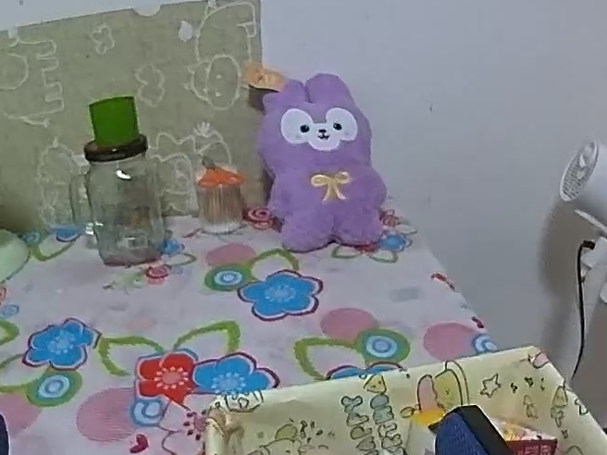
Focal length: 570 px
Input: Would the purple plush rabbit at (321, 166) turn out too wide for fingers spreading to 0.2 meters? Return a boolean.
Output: false
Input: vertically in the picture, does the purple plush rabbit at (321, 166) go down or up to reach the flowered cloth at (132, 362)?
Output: down
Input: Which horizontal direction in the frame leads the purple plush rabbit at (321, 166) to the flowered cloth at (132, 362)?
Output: left
